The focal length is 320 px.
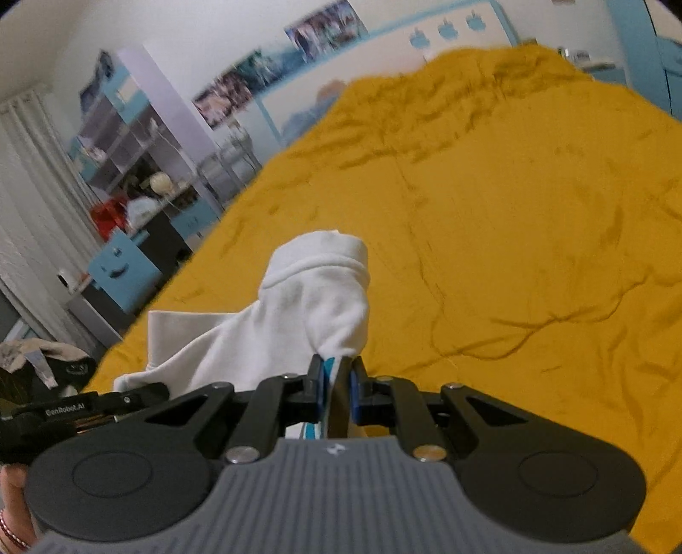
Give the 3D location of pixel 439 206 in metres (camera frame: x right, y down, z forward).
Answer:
(0.168, -0.137, 0.505)

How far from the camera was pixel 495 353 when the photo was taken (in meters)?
0.267

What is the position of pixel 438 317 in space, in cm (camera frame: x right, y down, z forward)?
(10.9, 3.2, 33.8)

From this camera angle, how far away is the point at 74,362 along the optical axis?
5.098ft

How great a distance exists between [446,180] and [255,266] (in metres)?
0.444

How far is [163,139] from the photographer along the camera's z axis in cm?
183.6

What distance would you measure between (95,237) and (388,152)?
263.1 centimetres

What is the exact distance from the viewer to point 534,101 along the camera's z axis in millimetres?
680

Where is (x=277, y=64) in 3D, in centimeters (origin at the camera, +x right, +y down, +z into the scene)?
(-36.5, -132.8, 154.1)

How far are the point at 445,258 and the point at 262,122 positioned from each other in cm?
185.5

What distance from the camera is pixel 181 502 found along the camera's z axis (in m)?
0.041

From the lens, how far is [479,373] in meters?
0.260

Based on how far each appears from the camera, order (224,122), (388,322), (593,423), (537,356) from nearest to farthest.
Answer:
(593,423) → (537,356) → (388,322) → (224,122)

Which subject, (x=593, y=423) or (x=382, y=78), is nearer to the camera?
(x=593, y=423)

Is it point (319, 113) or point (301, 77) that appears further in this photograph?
point (301, 77)

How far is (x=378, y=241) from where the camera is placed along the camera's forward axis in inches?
20.66

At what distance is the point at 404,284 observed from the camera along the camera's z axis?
1.351ft

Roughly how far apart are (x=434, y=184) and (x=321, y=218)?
274 millimetres

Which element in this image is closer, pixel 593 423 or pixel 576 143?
pixel 593 423

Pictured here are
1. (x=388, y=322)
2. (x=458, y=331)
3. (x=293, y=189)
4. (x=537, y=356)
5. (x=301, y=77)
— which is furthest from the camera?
(x=301, y=77)

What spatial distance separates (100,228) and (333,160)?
2333 millimetres

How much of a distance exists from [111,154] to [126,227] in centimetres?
63.4

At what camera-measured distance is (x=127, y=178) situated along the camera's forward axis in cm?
229.2
